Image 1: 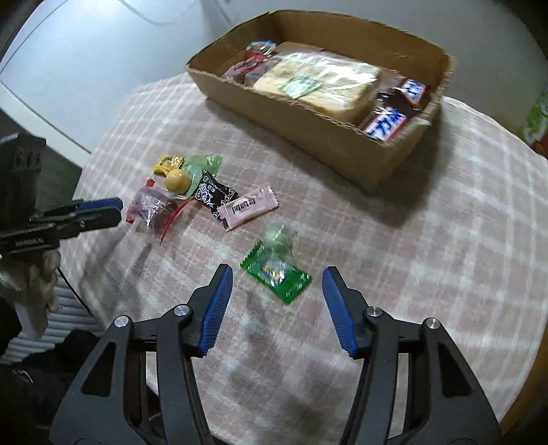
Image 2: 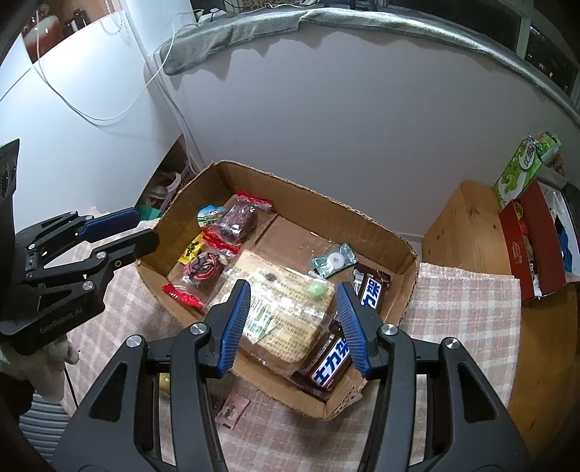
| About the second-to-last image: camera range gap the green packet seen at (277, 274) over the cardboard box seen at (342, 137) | 3.7 cm |
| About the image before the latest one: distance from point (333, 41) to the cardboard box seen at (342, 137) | 20.3 cm |
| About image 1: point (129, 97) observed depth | 36.3 cm |
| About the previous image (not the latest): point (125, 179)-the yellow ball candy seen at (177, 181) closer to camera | The yellow ball candy seen at (177, 181) |
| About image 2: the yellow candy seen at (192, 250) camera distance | 25.8 cm |
